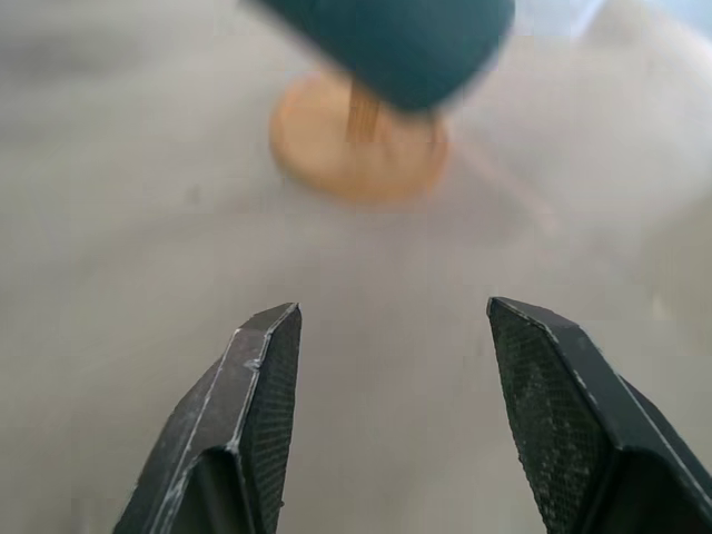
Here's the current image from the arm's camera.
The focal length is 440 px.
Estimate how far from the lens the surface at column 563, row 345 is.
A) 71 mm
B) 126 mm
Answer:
A
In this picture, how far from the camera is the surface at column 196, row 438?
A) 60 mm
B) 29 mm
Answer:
A
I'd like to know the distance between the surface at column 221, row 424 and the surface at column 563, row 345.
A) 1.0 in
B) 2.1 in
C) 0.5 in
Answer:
B
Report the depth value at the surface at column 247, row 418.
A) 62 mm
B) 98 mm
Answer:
A
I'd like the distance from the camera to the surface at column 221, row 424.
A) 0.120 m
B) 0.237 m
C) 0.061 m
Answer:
C
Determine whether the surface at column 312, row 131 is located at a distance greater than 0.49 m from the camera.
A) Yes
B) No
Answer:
B
